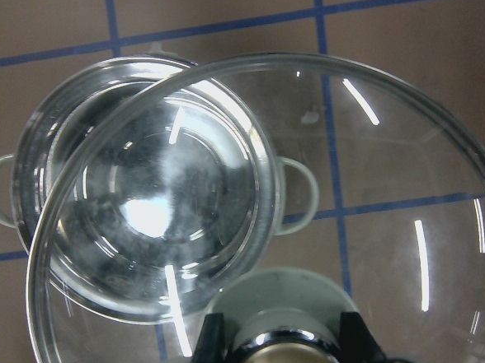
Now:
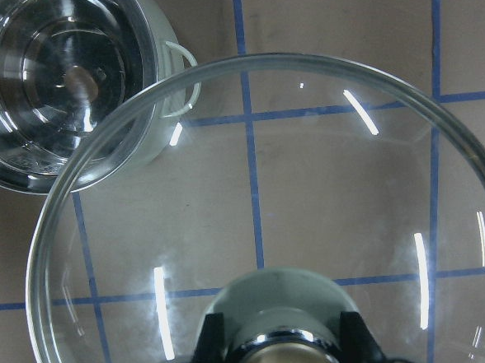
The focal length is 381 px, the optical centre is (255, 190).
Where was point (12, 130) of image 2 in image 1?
[114, 254]
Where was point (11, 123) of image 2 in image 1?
[111, 247]
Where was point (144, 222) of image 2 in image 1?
hidden
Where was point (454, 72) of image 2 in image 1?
out of view
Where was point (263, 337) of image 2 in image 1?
moved
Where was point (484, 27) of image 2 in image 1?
out of view
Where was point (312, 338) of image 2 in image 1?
moved
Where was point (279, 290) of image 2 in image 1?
moved
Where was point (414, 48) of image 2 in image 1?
out of view
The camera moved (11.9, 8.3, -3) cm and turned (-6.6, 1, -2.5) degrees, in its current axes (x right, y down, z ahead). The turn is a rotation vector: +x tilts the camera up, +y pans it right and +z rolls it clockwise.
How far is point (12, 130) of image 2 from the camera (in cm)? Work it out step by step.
In image 1: (114, 254)
Lens distortion: small
Without the rotation = (114, 254) rotated by (6.6, -1, 2.5) degrees = (106, 204)
Parallax in x = 106 − 12 = 94 px
Pixels from centre = 106 − 255 = -149 px
Depth = (focal length × move right − pixels from centre × move ahead) / parallax = (381 × 11.9 − (-149) × (-3)) / 94 = (4533.9 − 447) / 94 = 4086.9 / 94 = 43.5 cm
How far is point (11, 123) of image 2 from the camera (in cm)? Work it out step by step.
In image 1: (111, 247)
Lens distortion: small
Without the rotation = (111, 247) rotated by (6.6, -1, 2.5) degrees = (103, 197)
Parallax in x = 103 − 11 = 92 px
Pixels from centre = 103 − 255 = -152 px
Depth = (focal length × move right − pixels from centre × move ahead) / parallax = (381 × 11.9 − (-152) × (-3)) / 92 = (4533.9 − 456) / 92 = 4077.9 / 92 = 44.3 cm
